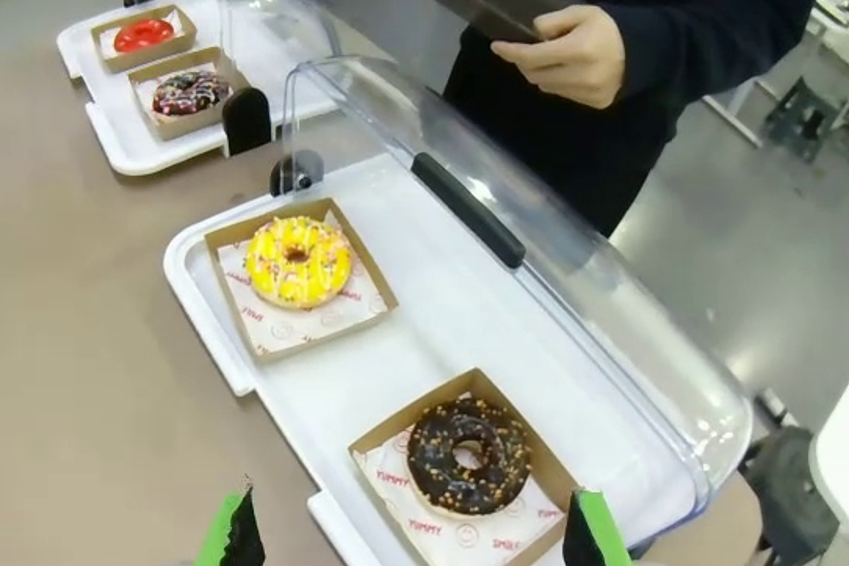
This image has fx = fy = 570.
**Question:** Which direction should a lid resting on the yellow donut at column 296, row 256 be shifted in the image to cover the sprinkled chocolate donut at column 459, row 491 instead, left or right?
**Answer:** right

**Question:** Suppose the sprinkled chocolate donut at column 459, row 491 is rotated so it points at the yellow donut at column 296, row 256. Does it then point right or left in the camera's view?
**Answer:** left

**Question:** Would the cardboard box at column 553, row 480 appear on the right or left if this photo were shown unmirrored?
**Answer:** right

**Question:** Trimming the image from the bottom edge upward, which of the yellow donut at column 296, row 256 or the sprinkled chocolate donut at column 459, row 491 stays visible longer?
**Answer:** the yellow donut

